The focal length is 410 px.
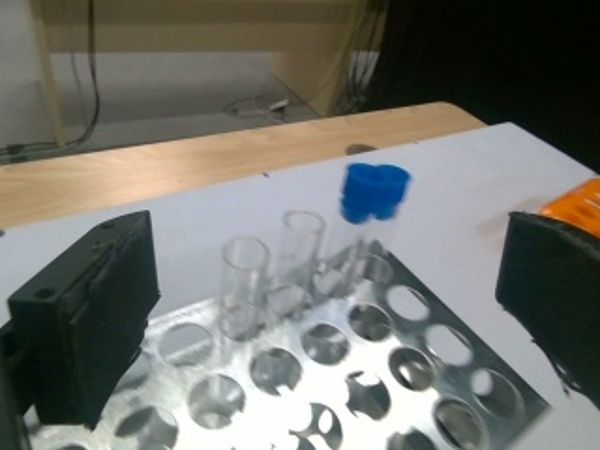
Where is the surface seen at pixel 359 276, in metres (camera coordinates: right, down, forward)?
(0.027, 0.024, 0.187)

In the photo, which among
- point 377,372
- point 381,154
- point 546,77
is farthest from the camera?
point 546,77

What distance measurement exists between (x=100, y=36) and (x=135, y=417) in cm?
142.3

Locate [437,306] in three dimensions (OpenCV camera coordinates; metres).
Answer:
(0.062, 0.037, 0.185)

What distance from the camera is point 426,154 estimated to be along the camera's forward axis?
0.450 meters

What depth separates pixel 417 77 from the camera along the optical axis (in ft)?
4.722

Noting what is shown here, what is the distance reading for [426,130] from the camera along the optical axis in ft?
1.774

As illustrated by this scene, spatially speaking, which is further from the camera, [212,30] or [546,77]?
[212,30]

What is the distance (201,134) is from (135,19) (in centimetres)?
48.5

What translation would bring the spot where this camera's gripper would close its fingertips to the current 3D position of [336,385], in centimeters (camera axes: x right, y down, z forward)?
(0.7, 5.5, 3.4)

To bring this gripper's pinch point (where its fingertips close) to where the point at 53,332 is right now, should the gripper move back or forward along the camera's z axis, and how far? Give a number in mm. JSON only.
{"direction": "back", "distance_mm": 55}

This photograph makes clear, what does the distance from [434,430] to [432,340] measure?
0.123 feet

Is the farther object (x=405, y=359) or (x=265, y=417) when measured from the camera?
(x=405, y=359)

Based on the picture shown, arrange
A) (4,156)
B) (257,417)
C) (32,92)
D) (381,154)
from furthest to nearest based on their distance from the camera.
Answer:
(32,92)
(4,156)
(381,154)
(257,417)

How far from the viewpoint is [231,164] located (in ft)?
1.298

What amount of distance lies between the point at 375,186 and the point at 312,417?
84 millimetres

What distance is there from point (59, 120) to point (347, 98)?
1207 millimetres

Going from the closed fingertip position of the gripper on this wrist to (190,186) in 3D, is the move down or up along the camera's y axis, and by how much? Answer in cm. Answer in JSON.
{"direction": "up", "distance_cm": 3.6}

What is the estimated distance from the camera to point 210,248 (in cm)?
28.0

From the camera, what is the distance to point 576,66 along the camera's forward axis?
1033 mm

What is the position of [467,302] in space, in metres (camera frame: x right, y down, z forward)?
(0.120, 0.056, 0.296)

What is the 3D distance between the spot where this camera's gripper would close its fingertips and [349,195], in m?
0.049

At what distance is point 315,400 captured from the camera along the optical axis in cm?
14.0

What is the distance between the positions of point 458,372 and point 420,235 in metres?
0.191

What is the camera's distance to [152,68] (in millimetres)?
2042

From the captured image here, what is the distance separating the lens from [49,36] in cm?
118.7

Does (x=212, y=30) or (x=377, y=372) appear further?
(x=212, y=30)
